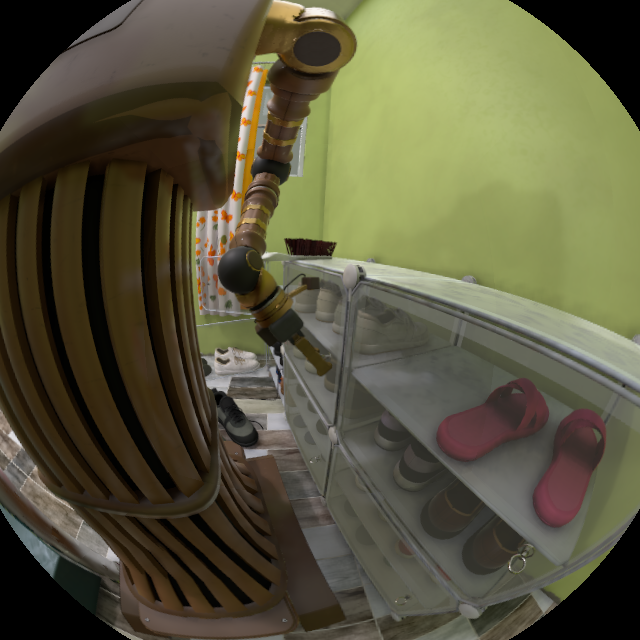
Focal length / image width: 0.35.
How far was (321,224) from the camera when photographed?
1.256m

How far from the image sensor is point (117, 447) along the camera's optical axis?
0.294ft

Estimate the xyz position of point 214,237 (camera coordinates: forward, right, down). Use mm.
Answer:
(1140, -612, -478)

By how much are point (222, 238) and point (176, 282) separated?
45.27 inches

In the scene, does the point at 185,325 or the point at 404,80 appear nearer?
the point at 185,325

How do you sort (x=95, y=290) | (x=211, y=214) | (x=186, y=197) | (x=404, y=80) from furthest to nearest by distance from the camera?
(x=211, y=214), (x=404, y=80), (x=186, y=197), (x=95, y=290)

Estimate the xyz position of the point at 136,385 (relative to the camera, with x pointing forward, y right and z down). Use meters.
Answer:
(0.098, -0.110, 0.039)

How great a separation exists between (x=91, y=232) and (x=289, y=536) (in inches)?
23.57

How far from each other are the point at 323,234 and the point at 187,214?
3.877ft

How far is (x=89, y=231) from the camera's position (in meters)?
0.073

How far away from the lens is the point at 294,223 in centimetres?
122.7

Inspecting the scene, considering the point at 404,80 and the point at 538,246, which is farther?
the point at 404,80

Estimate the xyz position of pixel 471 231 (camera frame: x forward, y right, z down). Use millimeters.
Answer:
(440, 378, -221)

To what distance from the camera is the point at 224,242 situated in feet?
3.728

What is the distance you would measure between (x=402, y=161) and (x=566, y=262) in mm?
608

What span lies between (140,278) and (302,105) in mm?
374

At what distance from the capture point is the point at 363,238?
89.5 cm

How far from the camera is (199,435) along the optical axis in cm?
16.4

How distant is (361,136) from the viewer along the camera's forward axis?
0.782 metres

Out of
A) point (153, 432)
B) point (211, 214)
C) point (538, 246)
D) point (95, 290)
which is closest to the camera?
point (95, 290)

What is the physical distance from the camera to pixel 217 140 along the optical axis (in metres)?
0.083

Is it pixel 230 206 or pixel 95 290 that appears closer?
pixel 95 290

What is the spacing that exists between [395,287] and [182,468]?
284 millimetres
